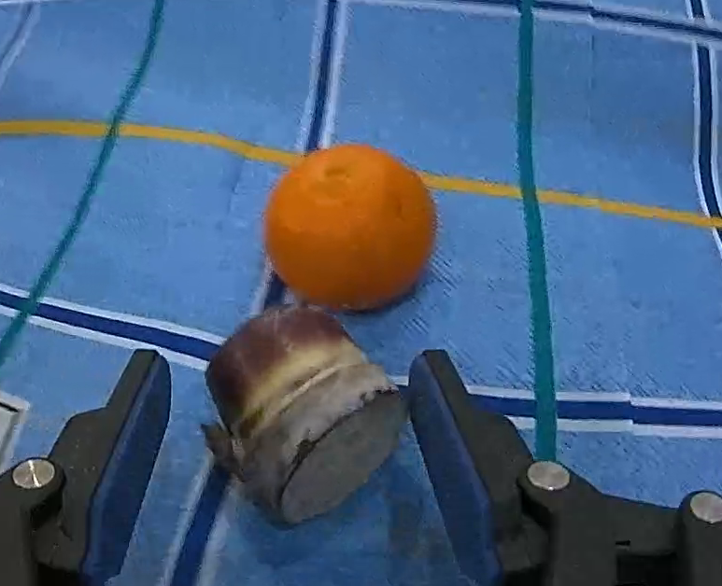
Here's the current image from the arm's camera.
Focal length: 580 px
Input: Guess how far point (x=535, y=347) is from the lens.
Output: Roughly 15.2 cm
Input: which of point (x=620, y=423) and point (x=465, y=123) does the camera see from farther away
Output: Point (x=465, y=123)
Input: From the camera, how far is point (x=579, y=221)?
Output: Roughly 17.9 cm
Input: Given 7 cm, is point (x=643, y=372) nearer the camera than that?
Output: No
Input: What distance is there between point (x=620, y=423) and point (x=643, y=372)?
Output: Roughly 1.8 cm
